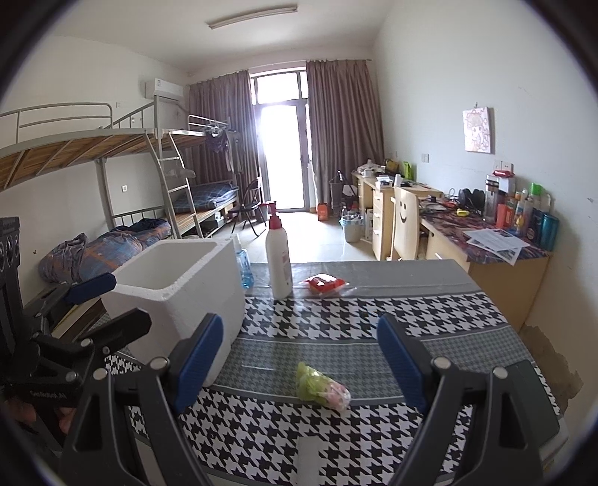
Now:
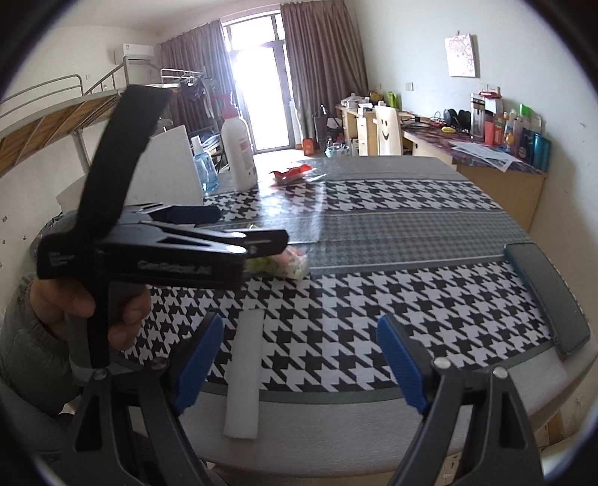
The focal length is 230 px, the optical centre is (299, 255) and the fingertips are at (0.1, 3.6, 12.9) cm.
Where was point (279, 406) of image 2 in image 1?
out of view
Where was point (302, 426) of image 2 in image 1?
out of view
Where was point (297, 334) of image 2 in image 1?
[343, 452]
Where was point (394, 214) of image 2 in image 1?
[416, 342]
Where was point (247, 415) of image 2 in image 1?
out of view
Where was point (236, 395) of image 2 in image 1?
out of view
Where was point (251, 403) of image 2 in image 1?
out of view
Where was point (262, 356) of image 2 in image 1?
[318, 467]
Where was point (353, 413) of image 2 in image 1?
out of view
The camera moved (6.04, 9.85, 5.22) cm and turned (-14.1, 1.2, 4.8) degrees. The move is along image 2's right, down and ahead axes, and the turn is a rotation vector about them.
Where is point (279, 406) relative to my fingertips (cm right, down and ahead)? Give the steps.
In image 1: out of view, so can't triangulate
Depth ≈ 12.8 cm
Right of the camera ≈ -1.4 cm
Down from the camera ≈ 10.0 cm
From the fingertips = (right, down, depth) - fingertips = (-1.4, 10.0, 12.8) - (0.1, 3.6, 12.9) = (-1.5, 6.4, -0.1) cm
If I closed now, would that point be between the fingertips? no
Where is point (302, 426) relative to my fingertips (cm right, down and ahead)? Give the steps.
In image 1: out of view, so can't triangulate
Depth ≈ 11.5 cm
Right of the camera ≈ 0.2 cm
Down from the camera ≈ 10.7 cm
From the fingertips = (right, down, depth) - fingertips = (0.2, 10.7, 11.5) - (0.1, 3.6, 12.9) = (0.1, 7.1, -1.4) cm
If I closed now, would that point be between the fingertips? no
